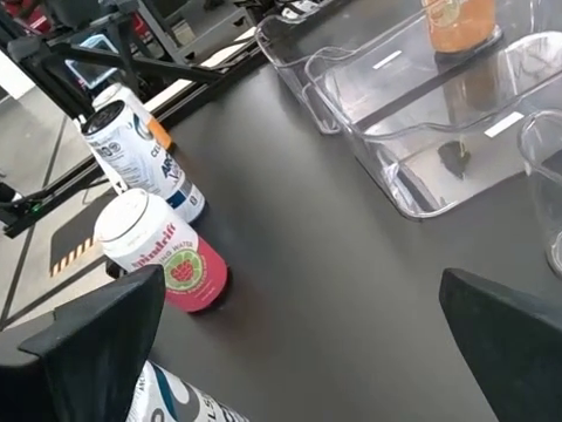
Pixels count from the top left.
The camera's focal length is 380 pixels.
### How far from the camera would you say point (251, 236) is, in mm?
409 millimeters

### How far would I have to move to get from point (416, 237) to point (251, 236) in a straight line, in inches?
6.7 inches

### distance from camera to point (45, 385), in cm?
5.6 centimeters

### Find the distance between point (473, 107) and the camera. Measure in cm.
37.8 centimeters

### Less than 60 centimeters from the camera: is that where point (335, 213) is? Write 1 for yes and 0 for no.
1

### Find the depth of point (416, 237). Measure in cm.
31.6 centimeters

